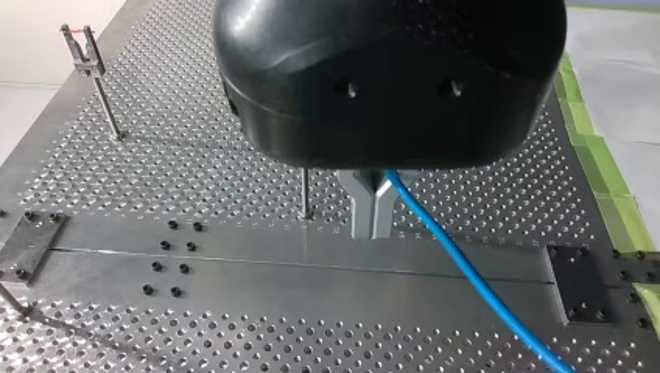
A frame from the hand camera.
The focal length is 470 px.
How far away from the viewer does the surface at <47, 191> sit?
approx. 23.9 inches

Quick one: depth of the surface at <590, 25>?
approx. 37.3 inches

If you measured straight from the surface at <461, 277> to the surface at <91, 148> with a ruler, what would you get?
approx. 20.6 inches

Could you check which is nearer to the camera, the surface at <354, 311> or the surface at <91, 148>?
the surface at <354, 311>

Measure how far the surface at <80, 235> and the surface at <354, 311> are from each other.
approx. 13.2 inches

